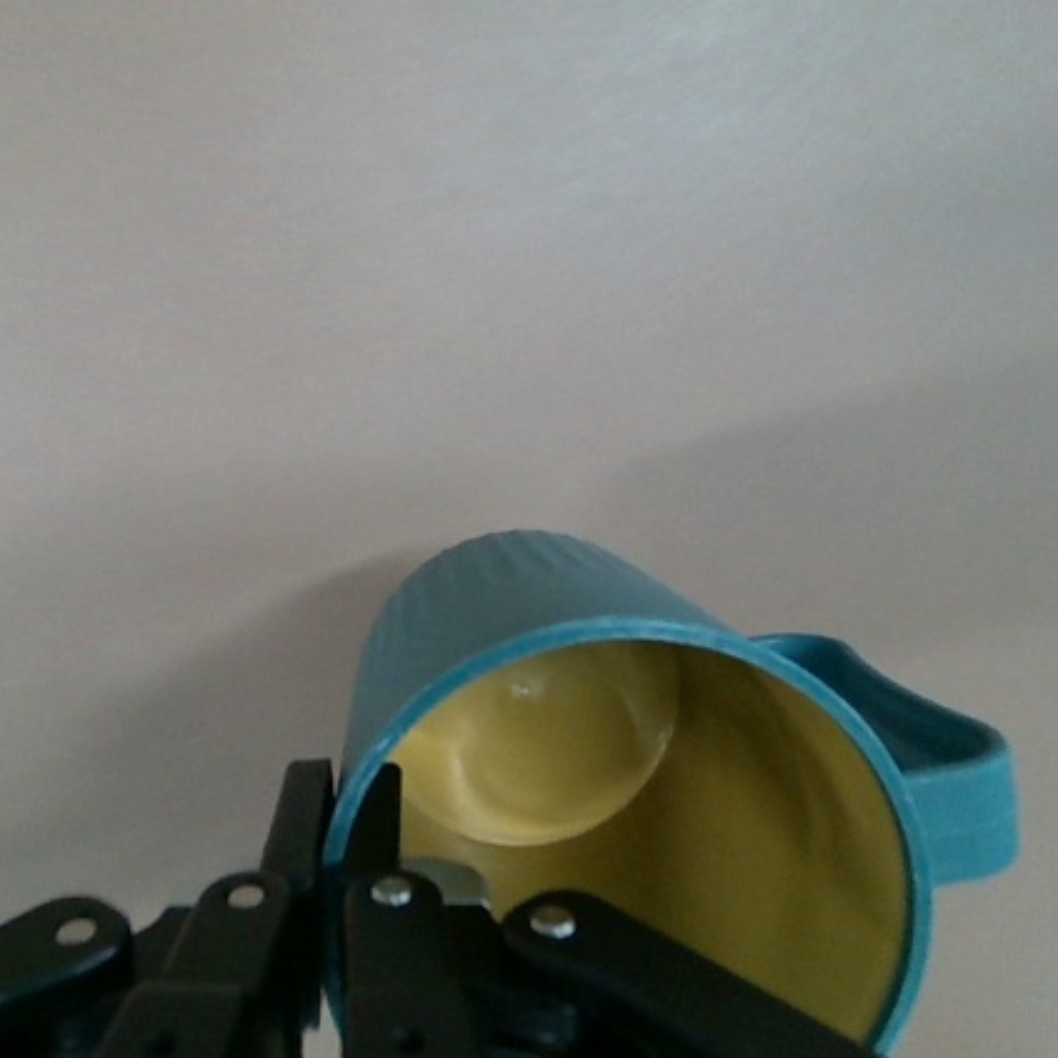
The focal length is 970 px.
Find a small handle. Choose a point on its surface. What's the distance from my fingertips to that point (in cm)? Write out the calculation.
Where the fingertips would meet: pixel (342, 814), depth ≈ 16.4 cm
Small handle: pixel (954, 759), depth ≈ 16.3 cm
Forward = object depth - fingertip depth = 16.3 - 16.4 = -0.1 cm
Right of the fingertips ≈ 10.4 cm
Down from the fingertips ≈ -0.9 cm
Straight-line distance = √(forward² + right² + down²) = √((-0.1)² + 10.4² + (-0.9)²) = 10.4 cm
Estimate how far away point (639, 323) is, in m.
0.297
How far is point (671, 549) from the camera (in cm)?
30.7
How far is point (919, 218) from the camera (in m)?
0.295
